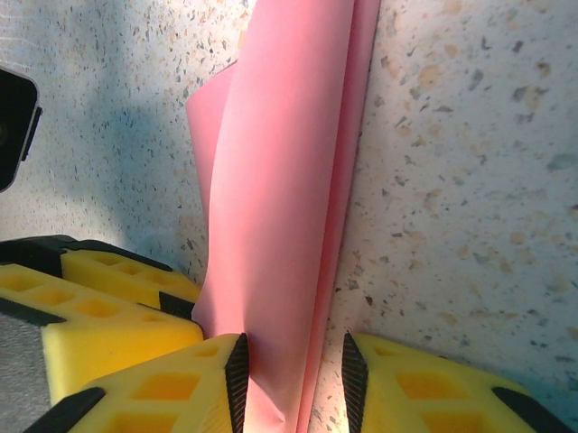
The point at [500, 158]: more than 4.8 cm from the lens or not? yes
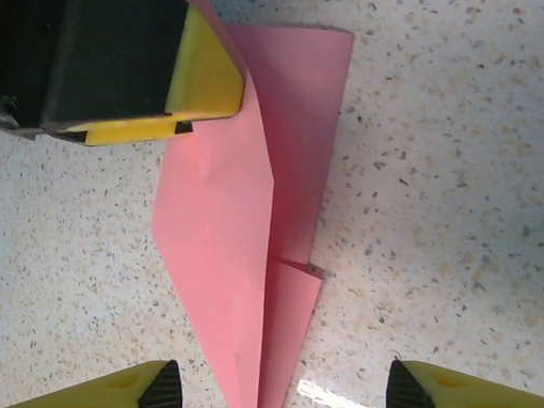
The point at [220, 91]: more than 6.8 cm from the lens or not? yes
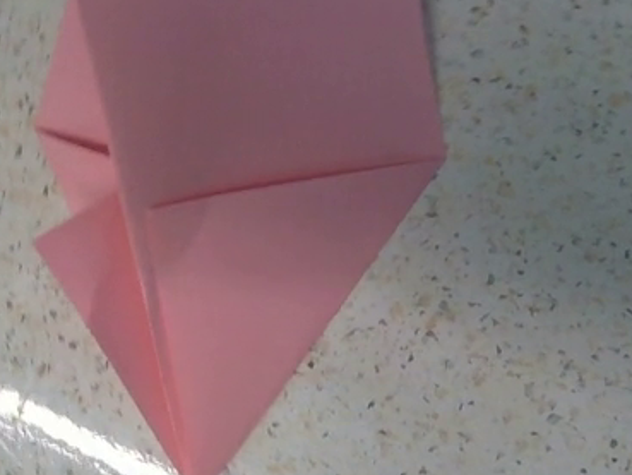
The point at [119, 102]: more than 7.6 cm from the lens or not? yes
